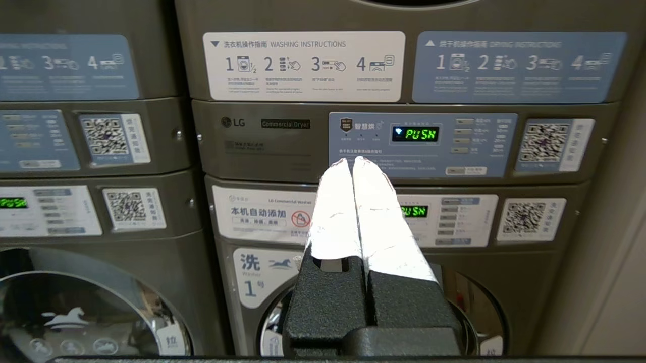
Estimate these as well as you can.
Give me the range from the camera to pixel [450, 249].
(A) 36 centimeters
(B) 59 centimeters
Answer:
B
Find the distance between pixel [386, 153] and the camera.
(A) 93 centimeters
(B) 51 centimeters
Answer:
B
Length of the straight line joining pixel [256, 109] and pixel [386, 153]?
(A) 2 centimeters
(B) 10 centimeters
(C) 5 centimeters
(D) 21 centimeters
Answer:
D
What's the depth to pixel [124, 128]?
(A) 16 centimeters
(B) 29 centimeters
(C) 100 centimeters
(D) 54 centimeters
Answer:
D
What depth would a depth sensor at the camera report for pixel [256, 109]?
(A) 50 centimeters
(B) 28 centimeters
Answer:
A
